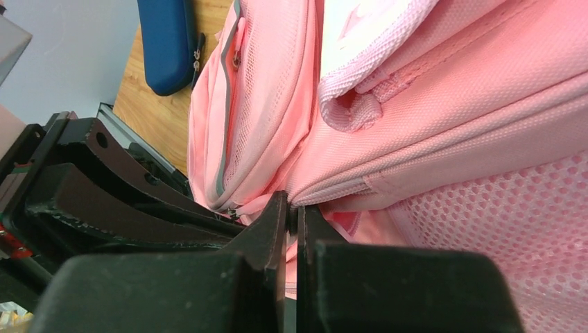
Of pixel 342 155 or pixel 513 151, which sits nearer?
pixel 513 151

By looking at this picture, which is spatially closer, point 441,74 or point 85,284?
point 85,284

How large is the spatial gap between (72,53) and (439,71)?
0.720m

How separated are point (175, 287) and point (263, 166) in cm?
11.6

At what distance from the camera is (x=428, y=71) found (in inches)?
3.78

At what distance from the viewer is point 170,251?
0.144 metres

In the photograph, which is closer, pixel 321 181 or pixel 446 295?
pixel 446 295

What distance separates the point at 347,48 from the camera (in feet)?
0.322

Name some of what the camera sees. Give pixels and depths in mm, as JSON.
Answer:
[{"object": "bag", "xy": [443, 139], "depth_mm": 89}]

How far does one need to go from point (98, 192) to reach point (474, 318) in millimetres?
137

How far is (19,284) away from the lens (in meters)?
0.112

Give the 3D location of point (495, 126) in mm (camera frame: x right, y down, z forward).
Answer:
(57, -11, 82)

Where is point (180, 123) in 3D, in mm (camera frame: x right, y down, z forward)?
(-174, -66, 468)

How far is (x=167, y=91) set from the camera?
44.4 cm

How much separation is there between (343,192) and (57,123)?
0.423 ft

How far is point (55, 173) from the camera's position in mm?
113

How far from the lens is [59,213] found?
0.342 ft

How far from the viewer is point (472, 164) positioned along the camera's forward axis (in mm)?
93
